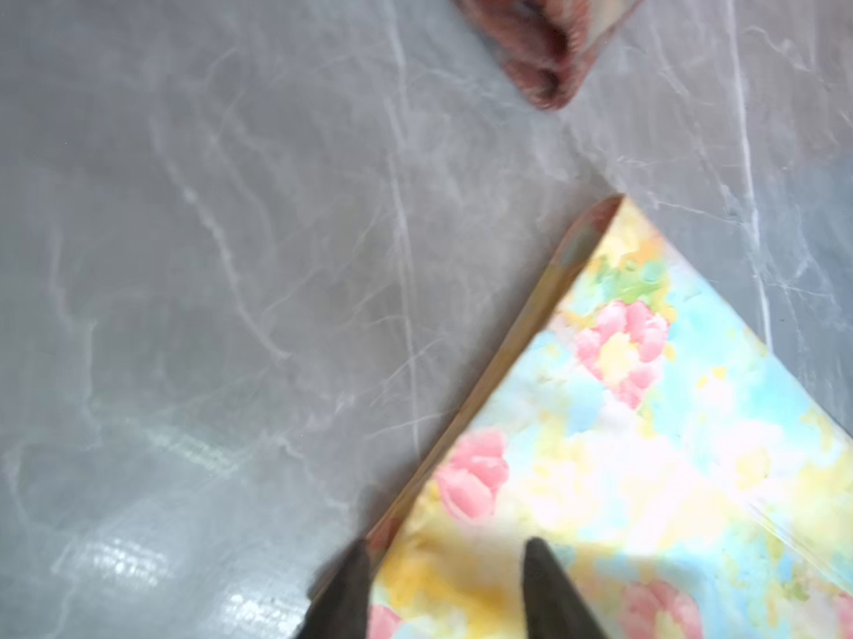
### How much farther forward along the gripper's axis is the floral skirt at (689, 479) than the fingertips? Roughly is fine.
Roughly 0.07 m ahead of the tips.

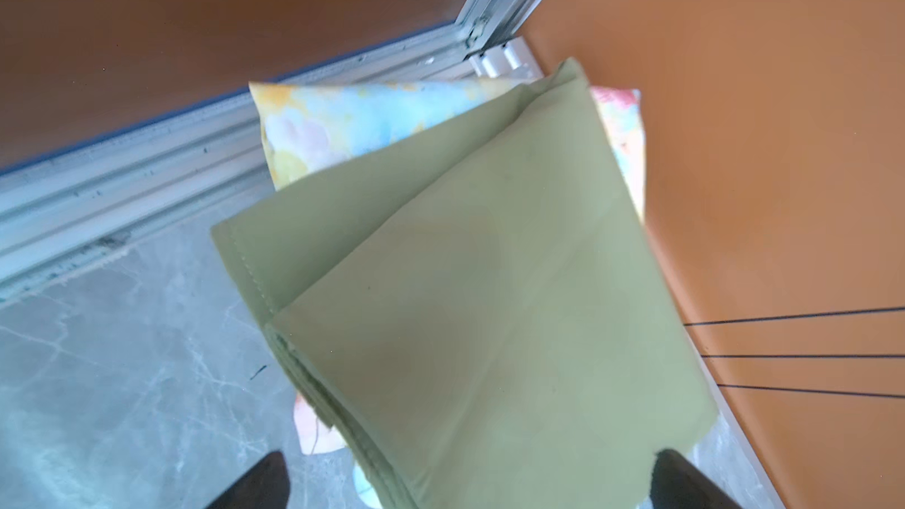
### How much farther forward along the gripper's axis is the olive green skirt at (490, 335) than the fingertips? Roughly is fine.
Roughly 0.06 m ahead of the tips.

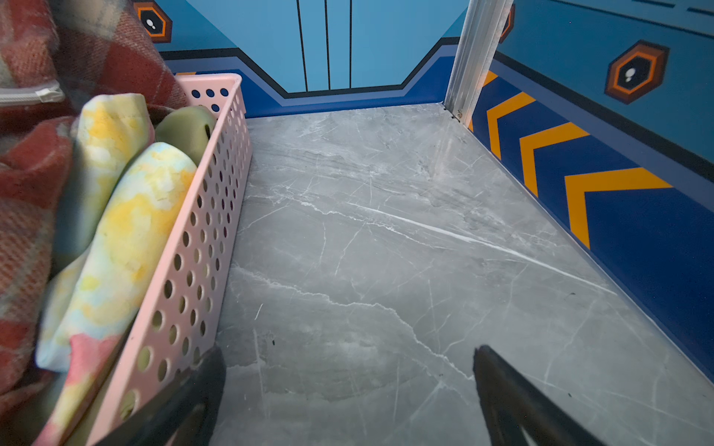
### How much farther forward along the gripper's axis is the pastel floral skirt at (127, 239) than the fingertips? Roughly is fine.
Roughly 0.05 m ahead of the tips.

